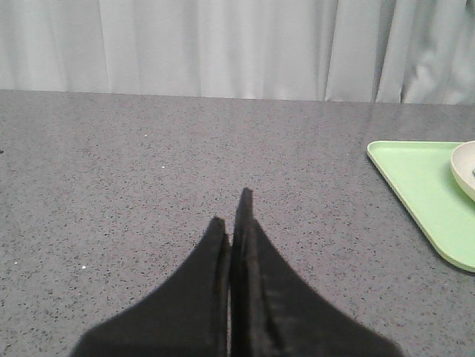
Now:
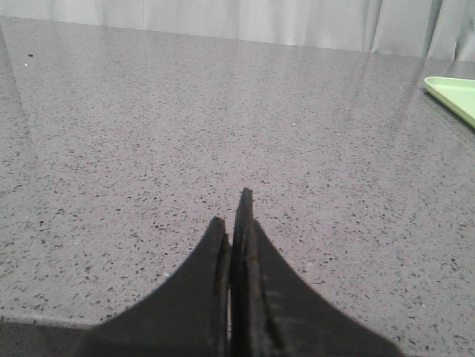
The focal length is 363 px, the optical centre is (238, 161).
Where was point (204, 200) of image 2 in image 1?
hidden
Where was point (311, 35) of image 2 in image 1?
[268, 88]
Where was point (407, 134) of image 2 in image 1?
[347, 224]
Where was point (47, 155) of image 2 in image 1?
[29, 301]
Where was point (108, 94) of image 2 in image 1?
[79, 202]
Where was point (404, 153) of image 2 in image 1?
[342, 251]
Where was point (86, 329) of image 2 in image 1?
out of view
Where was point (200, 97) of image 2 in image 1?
[164, 194]
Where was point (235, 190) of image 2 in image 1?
hidden
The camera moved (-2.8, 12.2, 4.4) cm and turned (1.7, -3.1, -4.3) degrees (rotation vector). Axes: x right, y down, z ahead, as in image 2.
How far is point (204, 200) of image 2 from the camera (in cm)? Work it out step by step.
Match in image 1: hidden, so can't triangulate
Estimated depth: about 24.5 cm
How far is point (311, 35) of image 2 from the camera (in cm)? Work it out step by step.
Match in image 1: (268, 88)
Lens distortion: small
With the camera's turn undone = (268, 88) rotated by (-1.7, 3.1, 4.3) degrees = (293, 102)
Parallax in y = 102 - 35 = 67 px
Pixels from centre = 102 - 161 = -59 px
Depth = (focal length * move down - pixels from centre * move ahead) / parallax = (363 * 12.2 - (-59) * 4.4) / 67 = (4428.6 - (-259.6)) / 67 = 4688.2 / 67 = 70.0 cm
